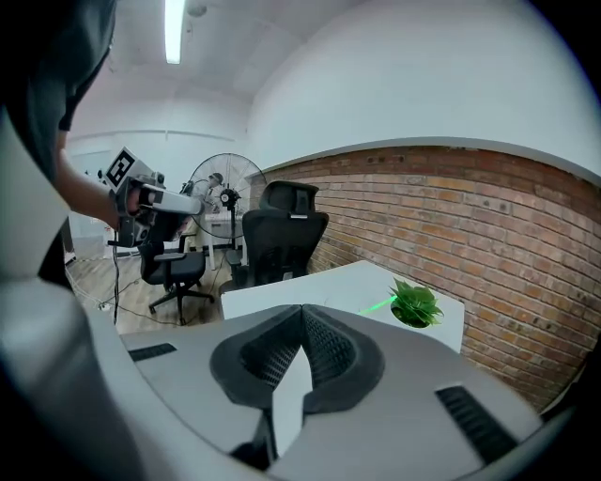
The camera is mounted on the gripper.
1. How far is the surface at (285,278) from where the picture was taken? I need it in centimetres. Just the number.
85.0
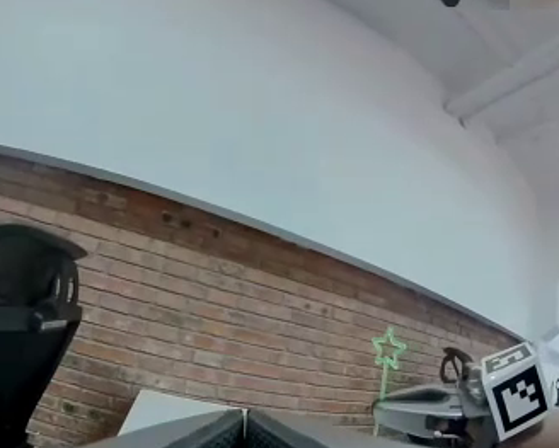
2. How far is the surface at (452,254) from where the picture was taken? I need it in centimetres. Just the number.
134.2
